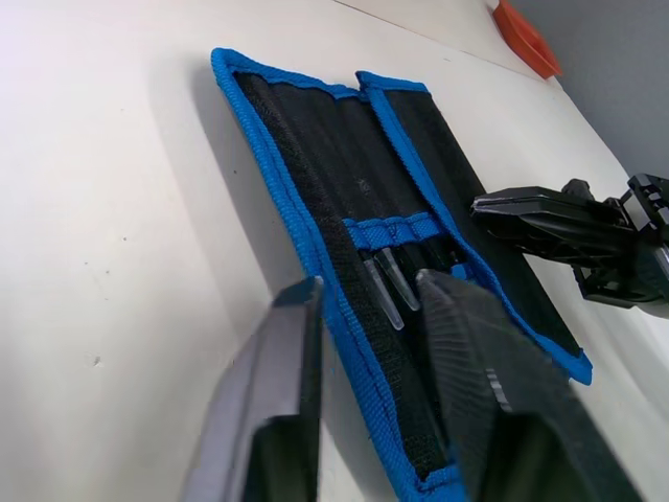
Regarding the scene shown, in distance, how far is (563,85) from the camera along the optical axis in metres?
0.701

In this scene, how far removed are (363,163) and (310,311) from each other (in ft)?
0.368

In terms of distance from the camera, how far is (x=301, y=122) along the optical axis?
0.542 ft

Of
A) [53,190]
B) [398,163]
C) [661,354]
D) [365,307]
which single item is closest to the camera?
[53,190]

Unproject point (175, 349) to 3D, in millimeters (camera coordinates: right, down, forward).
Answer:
(-40, 25, 103)

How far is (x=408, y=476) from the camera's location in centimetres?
10.9

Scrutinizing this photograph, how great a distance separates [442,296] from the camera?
84 mm

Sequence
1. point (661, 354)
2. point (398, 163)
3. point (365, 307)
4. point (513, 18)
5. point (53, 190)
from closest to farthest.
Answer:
1. point (53, 190)
2. point (365, 307)
3. point (398, 163)
4. point (661, 354)
5. point (513, 18)

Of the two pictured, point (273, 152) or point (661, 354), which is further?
point (661, 354)

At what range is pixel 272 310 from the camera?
3.38 inches

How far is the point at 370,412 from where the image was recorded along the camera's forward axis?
0.114 m

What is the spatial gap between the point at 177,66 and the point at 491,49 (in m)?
0.433

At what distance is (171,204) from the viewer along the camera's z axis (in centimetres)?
12.2

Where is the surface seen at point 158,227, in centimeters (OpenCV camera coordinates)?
(-5.0, -0.6, 11.7)

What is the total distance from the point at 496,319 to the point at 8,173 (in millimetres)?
116

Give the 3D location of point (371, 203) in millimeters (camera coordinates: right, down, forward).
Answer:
(15, -19, 169)

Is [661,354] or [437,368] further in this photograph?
[661,354]

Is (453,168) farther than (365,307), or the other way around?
(453,168)

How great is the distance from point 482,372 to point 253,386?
36mm

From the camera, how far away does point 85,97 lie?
0.399 ft

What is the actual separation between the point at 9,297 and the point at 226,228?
58 millimetres

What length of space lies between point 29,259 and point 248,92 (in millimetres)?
95

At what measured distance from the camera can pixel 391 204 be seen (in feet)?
0.579
